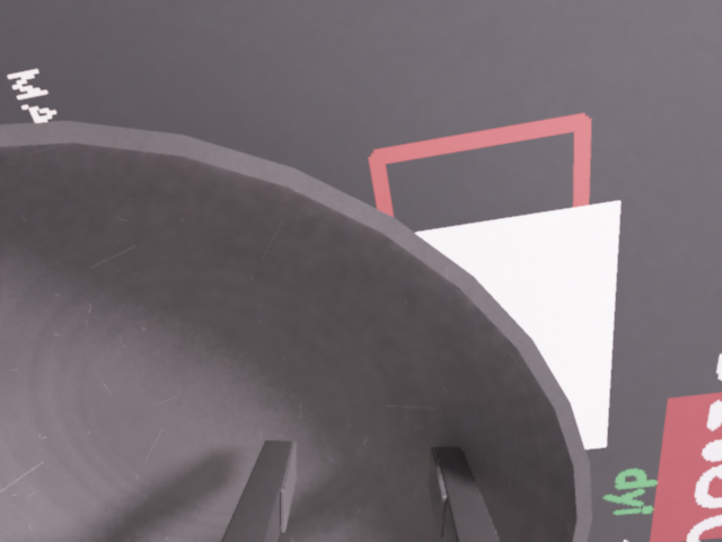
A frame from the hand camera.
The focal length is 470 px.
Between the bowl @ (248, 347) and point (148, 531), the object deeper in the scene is point (148, 531).
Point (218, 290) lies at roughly 5 inches from the camera.
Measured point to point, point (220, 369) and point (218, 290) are 1 inch apart.
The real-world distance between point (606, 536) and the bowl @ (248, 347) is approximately 6 inches.
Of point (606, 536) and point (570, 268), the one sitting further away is point (606, 536).
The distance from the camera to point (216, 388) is 5 inches.
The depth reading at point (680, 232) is 5 inches.
